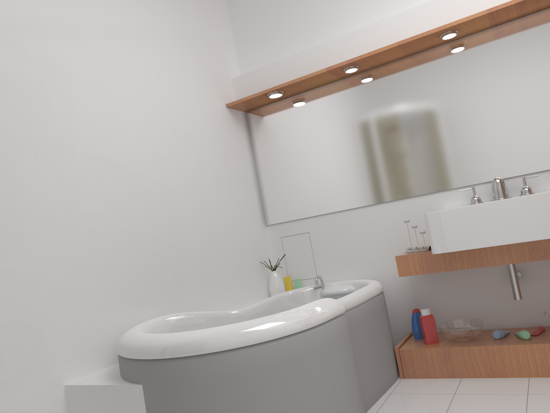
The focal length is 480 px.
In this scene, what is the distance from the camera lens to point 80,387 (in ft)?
6.33

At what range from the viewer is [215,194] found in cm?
313

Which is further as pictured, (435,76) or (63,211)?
(435,76)

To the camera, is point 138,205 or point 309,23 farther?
point 309,23

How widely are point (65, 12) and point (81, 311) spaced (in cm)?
145

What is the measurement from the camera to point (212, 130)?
324 centimetres

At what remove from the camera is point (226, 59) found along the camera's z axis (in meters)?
3.57

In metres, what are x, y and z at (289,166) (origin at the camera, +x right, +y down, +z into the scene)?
(0.10, -0.29, 3.50)

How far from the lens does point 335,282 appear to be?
3265mm

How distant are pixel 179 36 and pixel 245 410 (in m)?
2.39

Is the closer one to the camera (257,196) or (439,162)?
(439,162)

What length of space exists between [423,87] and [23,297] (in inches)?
98.3

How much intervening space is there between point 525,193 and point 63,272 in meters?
2.42

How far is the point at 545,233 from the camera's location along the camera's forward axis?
7.32 ft

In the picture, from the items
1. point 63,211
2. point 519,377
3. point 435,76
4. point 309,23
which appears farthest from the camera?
point 309,23

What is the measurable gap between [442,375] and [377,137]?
4.96 feet

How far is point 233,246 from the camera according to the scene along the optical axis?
10.5 feet

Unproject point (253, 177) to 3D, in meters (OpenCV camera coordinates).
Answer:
(-0.16, -0.22, 3.59)

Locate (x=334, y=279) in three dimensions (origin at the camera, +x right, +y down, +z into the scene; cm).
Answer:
(42, 51, 335)

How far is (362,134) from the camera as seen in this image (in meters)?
3.22

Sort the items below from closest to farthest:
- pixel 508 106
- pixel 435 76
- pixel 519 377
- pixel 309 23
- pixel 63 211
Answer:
pixel 63 211 < pixel 519 377 < pixel 508 106 < pixel 435 76 < pixel 309 23

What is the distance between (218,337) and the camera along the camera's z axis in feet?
5.47

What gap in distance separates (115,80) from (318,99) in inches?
55.9
